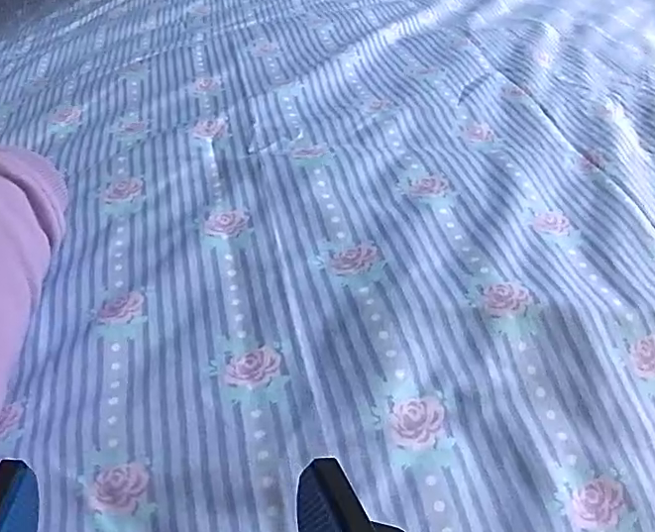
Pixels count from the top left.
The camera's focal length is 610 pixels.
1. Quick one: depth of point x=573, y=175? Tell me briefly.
The camera is separated from point x=573, y=175 by 12.3 in.
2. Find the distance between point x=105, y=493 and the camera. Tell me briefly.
Point x=105, y=493 lies at roughly 7.2 in from the camera.
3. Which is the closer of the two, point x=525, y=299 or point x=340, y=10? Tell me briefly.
Of the two, point x=525, y=299 and point x=340, y=10, the one nearest the camera is point x=525, y=299.
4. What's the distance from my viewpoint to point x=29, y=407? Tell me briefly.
Seen from the camera, point x=29, y=407 lies at a depth of 8.3 in.
